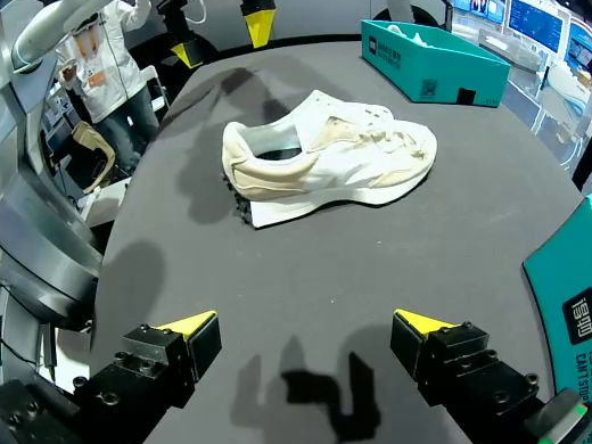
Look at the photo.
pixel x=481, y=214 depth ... 10 in
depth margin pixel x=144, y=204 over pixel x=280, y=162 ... 5 in
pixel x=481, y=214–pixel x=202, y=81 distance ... 34 in
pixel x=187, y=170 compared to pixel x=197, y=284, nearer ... pixel x=197, y=284
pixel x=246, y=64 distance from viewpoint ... 29 in
